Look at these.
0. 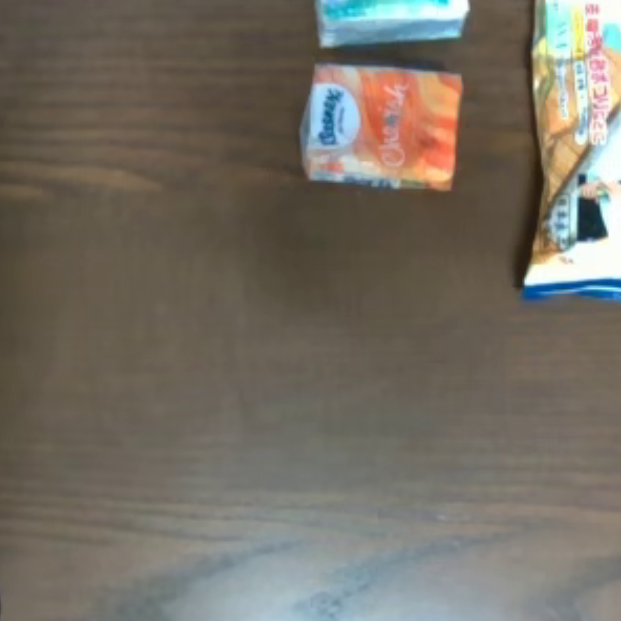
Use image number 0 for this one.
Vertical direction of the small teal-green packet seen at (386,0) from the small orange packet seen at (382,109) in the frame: up
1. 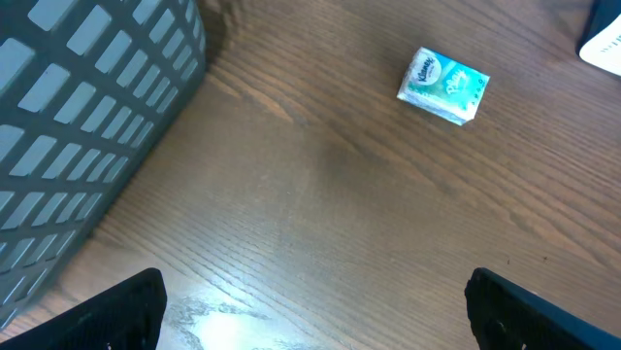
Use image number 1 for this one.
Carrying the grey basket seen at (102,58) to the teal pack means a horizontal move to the right in the frame.
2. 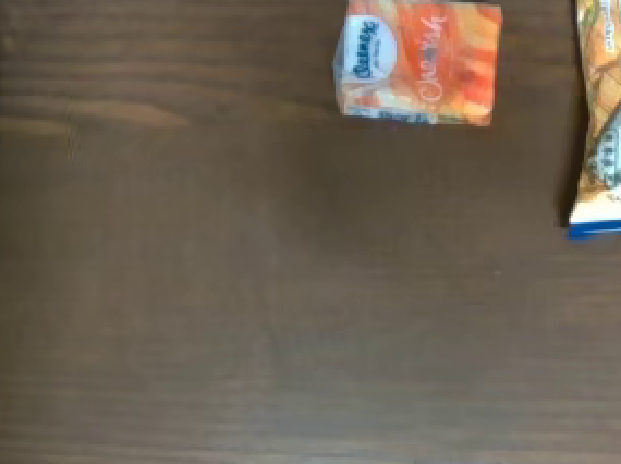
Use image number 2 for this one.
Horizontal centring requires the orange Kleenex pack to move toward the left.
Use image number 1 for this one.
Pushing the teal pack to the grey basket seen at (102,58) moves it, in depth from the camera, closer
